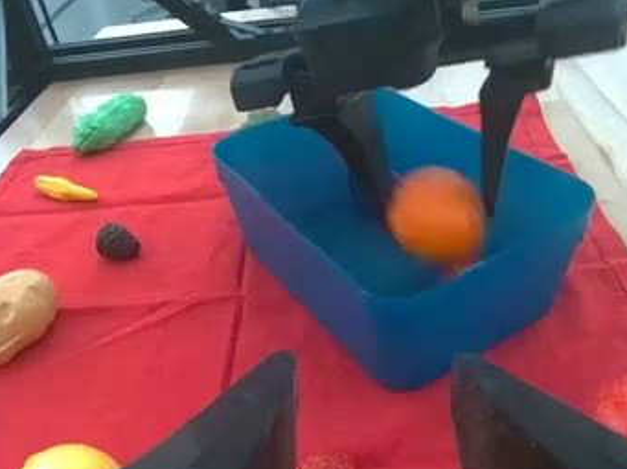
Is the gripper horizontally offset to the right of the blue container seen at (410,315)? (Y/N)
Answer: N
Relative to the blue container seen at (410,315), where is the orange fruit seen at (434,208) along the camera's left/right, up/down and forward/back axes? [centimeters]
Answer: right: 2.5; up: 5.5; forward: 7.6
